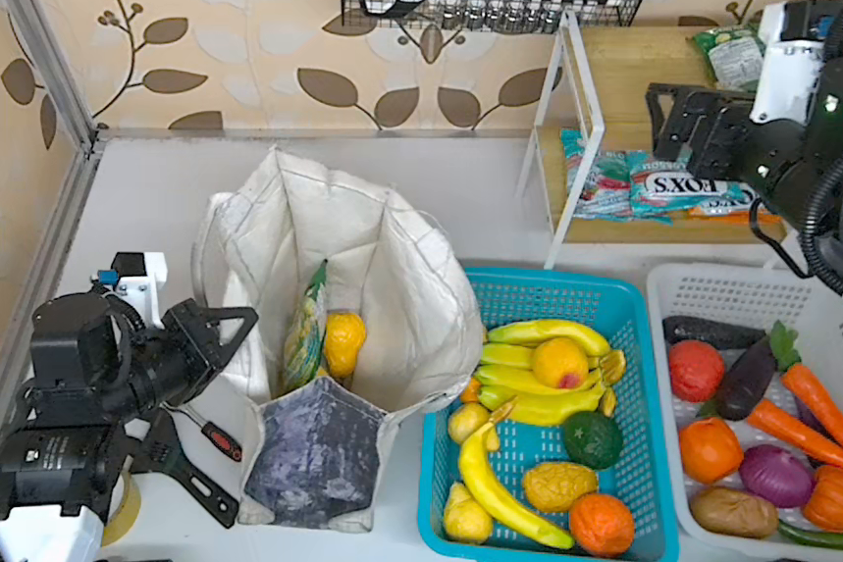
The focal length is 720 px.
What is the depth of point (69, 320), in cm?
55.4
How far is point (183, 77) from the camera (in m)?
1.180
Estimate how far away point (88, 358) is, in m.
0.559
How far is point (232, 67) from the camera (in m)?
1.156
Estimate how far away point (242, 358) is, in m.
0.700
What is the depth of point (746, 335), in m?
0.951
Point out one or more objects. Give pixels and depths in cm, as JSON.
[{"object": "red handled small screwdriver", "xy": [212, 433], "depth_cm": 89.2}, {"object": "green avocado", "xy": [593, 438], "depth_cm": 83.1}]
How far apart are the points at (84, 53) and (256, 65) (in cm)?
27.2
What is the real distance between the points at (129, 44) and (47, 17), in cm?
12.1
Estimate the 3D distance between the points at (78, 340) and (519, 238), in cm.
70.7
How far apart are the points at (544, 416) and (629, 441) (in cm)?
10.1
